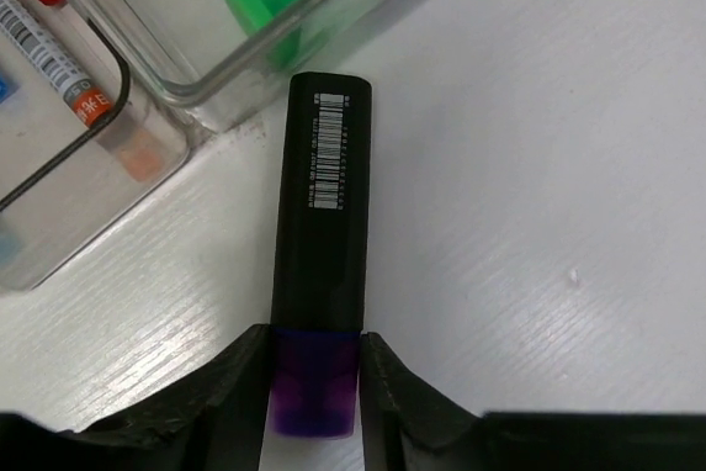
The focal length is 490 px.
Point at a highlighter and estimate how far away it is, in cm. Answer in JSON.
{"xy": [325, 178], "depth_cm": 13.5}
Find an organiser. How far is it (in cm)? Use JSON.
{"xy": [46, 180], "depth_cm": 9.0}
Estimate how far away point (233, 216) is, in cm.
14.8
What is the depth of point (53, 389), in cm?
14.9
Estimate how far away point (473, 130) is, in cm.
15.1
